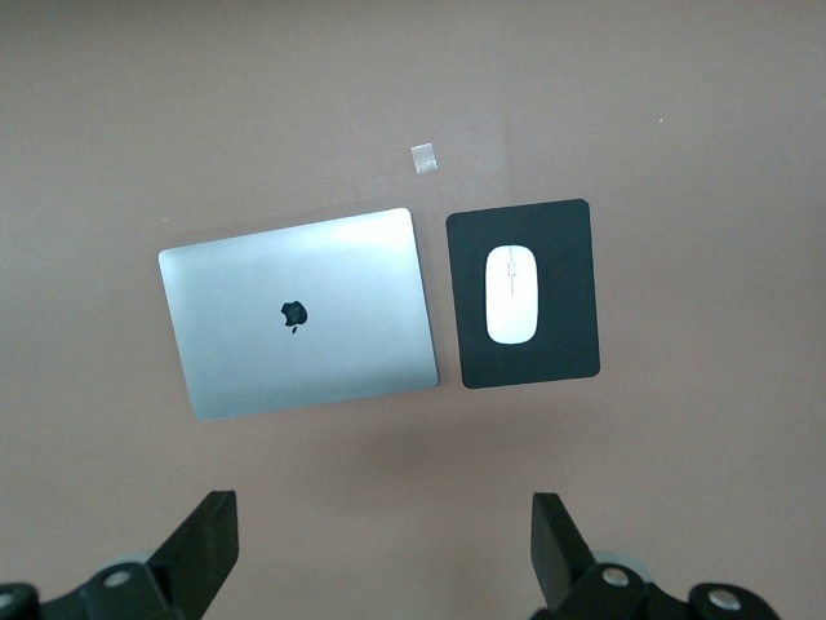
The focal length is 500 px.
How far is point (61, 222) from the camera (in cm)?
59.5
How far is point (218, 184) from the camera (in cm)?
58.1
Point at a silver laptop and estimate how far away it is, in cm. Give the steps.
Location: (302, 315)
Edges: (176, 338), (424, 296)
Apparent size = √((424 - 176)² + (338 - 296)²) = 252 px
Real size ≈ 30.1 cm
Distance from the camera = focal length · real size / apparent size = 500 · 30.1 / 252 = 59.7 cm
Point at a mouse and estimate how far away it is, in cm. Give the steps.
Location: (511, 283)
Edges: (511, 246), (511, 344)
Apparent size = 344 - 246 = 98 px
Real size ≈ 11.4 cm
Distance from the camera = focal length · real size / apparent size = 500 · 11.4 / 98 = 58.2 cm
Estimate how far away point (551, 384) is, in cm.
59.3
